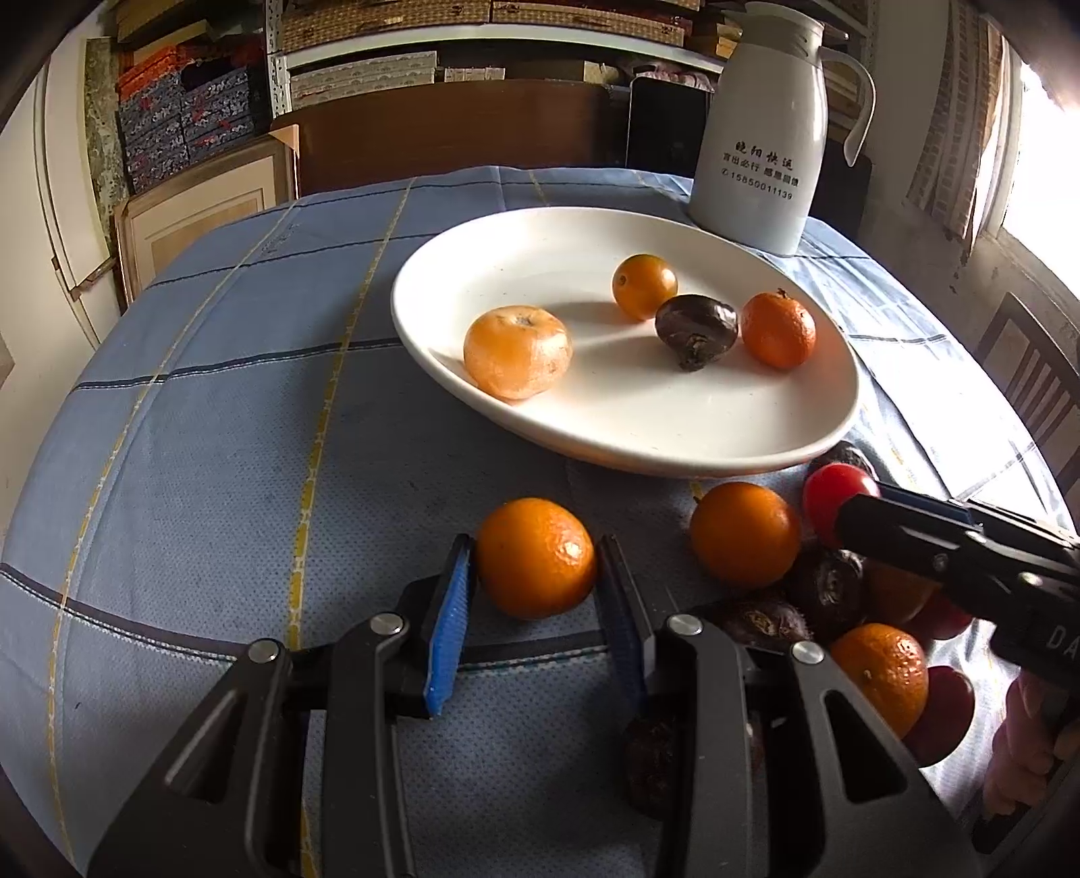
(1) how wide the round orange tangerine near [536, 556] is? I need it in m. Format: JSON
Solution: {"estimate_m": 0.032}
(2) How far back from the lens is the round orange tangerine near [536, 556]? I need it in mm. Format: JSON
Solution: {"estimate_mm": 104}
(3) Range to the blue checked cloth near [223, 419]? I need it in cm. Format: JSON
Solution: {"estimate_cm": 17.5}
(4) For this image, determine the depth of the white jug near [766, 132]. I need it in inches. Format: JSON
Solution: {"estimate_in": 10.7}
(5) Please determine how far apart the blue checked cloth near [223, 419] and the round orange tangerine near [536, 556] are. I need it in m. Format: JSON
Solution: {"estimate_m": 0.184}
